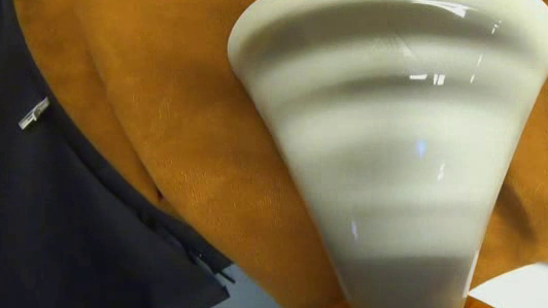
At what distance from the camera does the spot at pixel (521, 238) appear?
135mm
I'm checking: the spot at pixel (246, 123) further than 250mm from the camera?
no
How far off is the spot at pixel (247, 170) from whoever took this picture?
145mm
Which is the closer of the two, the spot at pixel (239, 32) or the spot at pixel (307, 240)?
the spot at pixel (239, 32)
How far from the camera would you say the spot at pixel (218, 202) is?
153mm
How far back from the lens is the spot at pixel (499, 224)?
135mm
